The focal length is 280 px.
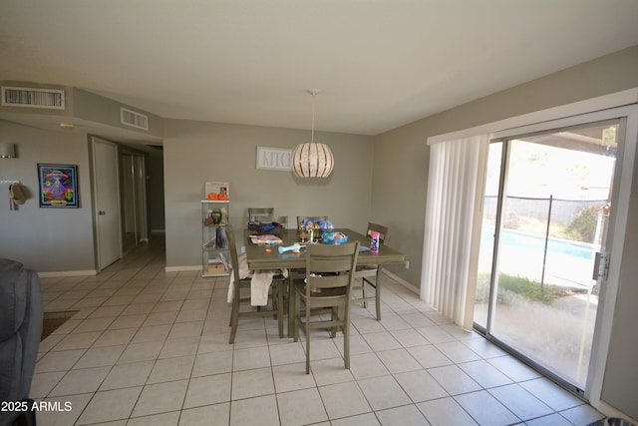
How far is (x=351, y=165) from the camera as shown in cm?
513

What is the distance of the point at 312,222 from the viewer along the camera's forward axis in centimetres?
340

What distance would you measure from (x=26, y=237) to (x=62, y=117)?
220 centimetres

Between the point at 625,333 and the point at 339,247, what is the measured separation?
1908mm

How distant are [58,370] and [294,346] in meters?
1.81

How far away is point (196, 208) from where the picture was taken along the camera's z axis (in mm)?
4523

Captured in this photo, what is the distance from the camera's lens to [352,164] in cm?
514

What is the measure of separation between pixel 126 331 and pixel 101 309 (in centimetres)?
72

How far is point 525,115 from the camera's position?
7.73 feet

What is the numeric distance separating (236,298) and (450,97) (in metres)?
2.91

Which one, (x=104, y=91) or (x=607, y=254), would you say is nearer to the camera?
(x=607, y=254)

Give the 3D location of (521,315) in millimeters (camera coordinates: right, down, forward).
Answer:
(1930, 977, 2664)

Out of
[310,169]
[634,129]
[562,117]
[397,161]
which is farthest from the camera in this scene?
[397,161]

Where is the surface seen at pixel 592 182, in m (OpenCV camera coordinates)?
(2.02, -0.23, 2.07)

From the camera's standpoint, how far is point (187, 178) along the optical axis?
4.43 m

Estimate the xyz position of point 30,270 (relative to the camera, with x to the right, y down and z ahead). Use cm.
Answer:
(-133, 27, 129)

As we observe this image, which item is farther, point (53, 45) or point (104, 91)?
point (104, 91)

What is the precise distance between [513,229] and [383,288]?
1.91 m

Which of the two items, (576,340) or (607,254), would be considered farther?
(576,340)

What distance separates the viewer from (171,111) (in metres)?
3.82

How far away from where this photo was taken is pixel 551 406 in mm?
1949

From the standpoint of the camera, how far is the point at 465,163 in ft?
9.77

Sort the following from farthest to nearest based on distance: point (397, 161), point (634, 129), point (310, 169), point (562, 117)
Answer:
1. point (397, 161)
2. point (310, 169)
3. point (562, 117)
4. point (634, 129)
